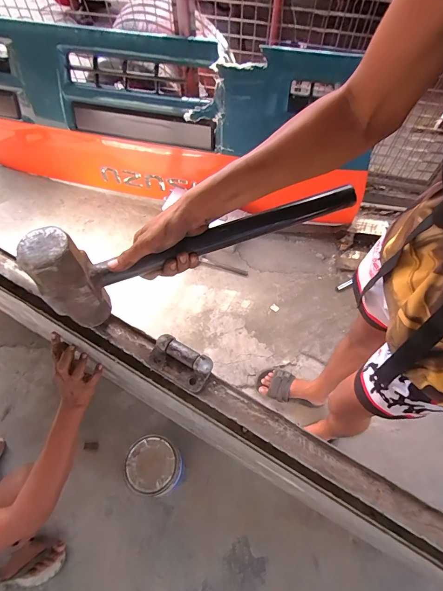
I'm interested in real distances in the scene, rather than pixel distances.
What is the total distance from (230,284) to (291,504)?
2.805 feet

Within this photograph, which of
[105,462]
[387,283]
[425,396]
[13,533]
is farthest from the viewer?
[105,462]

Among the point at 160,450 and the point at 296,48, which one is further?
the point at 296,48

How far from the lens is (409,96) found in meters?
0.33

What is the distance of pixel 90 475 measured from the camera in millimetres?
1081

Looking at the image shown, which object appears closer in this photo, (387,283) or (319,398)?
(387,283)

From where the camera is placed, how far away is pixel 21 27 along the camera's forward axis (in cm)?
130.5

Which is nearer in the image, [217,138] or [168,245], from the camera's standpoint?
[168,245]

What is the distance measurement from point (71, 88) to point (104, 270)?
1.38 m

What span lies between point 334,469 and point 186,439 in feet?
2.82

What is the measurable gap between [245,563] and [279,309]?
2.850ft

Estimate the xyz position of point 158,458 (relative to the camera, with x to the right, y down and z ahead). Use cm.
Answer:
(-18.2, 47.2, 93.6)

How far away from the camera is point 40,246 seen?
14.07 inches

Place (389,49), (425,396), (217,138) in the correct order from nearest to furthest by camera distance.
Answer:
(389,49) < (425,396) < (217,138)

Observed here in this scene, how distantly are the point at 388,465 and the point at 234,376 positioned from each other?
2.019 feet

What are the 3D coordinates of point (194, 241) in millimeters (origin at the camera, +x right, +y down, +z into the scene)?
(-36, -73, 437)

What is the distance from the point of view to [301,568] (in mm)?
957

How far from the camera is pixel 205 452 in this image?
1.15m

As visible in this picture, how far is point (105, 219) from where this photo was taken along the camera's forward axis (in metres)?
1.63

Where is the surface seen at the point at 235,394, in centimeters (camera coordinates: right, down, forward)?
(1.9, 13.6, 44.7)

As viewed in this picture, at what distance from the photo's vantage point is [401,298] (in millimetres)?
557

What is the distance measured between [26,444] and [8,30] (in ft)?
5.28

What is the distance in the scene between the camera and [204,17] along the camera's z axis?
48.41 inches
